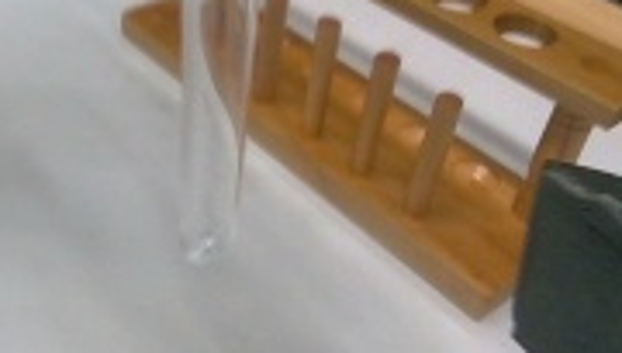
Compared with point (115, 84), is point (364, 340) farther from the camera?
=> No
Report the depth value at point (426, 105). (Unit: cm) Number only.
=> 40.1
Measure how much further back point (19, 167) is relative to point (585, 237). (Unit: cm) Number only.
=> 23.3
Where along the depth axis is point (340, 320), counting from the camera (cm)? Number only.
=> 28.9
